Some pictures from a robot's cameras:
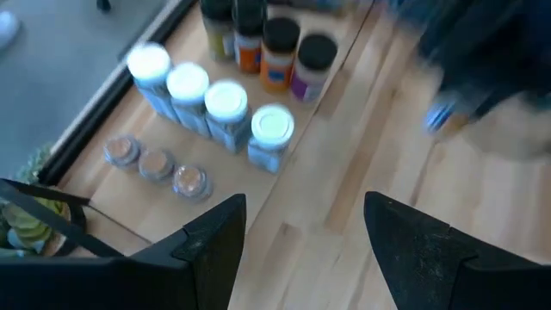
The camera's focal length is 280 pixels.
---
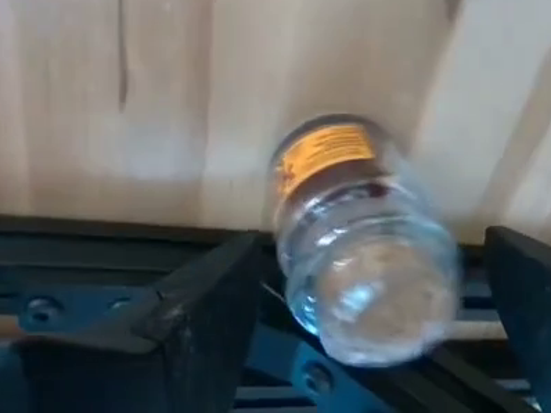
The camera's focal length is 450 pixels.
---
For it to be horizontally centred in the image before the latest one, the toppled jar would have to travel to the right.
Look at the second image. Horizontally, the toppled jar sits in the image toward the right.
